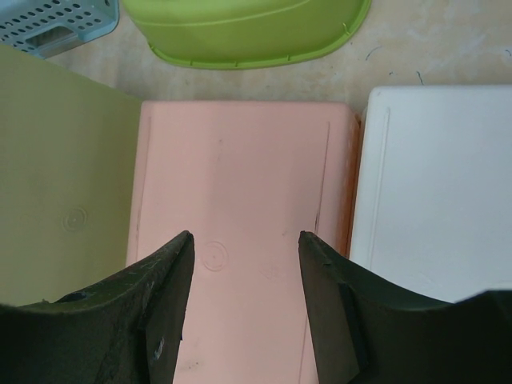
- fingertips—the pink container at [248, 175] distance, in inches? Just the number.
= 4.3
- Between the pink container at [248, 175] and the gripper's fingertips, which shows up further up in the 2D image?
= the pink container at [248, 175]
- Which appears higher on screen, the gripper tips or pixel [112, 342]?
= the gripper tips
